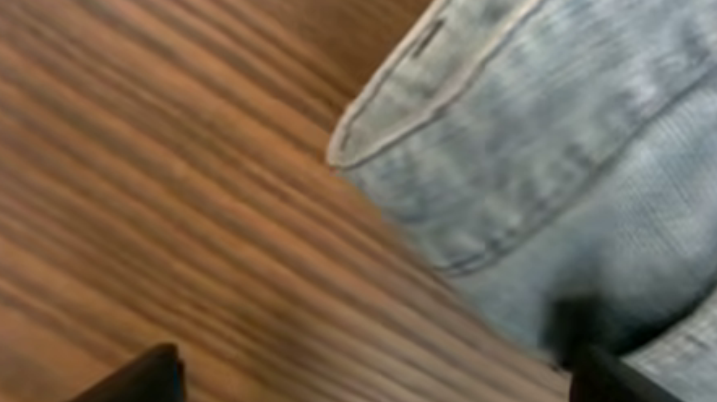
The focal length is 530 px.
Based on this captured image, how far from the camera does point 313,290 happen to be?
0.155 m

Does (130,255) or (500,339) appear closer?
(130,255)

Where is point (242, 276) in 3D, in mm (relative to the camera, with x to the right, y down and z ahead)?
(-33, 21, 151)

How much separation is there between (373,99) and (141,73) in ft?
0.185

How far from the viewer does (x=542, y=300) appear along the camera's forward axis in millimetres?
152

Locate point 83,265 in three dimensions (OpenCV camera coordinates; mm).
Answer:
(-74, 17, 146)

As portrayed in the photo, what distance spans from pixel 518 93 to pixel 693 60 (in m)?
0.048

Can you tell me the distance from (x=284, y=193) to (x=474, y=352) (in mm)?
80

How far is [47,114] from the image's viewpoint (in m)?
0.131

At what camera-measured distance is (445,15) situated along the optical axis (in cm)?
12.4

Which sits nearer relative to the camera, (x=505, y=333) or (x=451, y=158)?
(x=451, y=158)

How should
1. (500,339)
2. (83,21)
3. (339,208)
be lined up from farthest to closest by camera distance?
(500,339) > (339,208) > (83,21)

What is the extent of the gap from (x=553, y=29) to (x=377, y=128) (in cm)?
5.0

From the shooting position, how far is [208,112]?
0.438 ft

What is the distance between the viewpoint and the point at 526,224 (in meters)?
0.142

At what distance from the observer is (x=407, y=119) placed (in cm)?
13.0

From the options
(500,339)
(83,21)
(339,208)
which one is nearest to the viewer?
(83,21)

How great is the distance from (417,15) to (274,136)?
0.047 m

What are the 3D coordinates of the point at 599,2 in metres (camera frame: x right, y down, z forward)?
(0.059, -0.049, 0.124)

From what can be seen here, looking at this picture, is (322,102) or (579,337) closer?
(322,102)

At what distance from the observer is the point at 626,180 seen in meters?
0.140

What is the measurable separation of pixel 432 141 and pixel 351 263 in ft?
0.145

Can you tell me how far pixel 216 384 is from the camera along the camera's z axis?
0.164 metres
